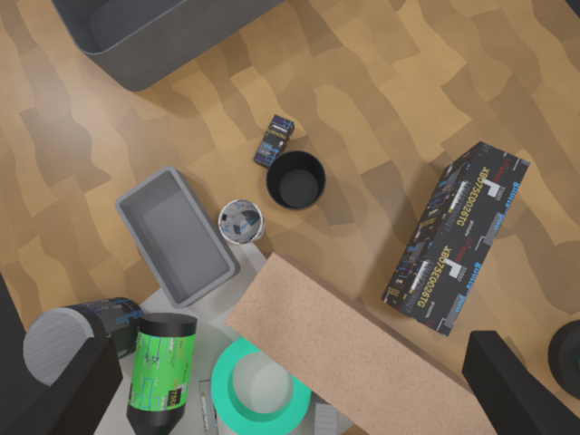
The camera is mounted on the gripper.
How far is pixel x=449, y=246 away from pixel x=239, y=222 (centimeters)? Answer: Roughly 24.1 cm.
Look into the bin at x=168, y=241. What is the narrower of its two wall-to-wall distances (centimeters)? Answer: Roughly 7.7 cm.
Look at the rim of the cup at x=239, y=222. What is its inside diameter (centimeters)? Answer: Roughly 4.5 cm.
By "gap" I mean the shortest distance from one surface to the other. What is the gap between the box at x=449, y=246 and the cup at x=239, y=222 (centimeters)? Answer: Roughly 15.5 cm.
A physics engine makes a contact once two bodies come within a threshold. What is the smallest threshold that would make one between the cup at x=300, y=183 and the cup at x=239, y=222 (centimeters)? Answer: Roughly 1.9 cm.
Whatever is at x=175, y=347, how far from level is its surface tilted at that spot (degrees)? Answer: Roughly 42°.
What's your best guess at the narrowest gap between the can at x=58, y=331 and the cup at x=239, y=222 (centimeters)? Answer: Roughly 14.8 cm.
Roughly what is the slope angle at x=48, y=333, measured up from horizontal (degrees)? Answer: Roughly 0°.
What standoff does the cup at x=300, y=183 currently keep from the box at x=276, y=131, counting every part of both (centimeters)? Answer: Roughly 0.8 cm.
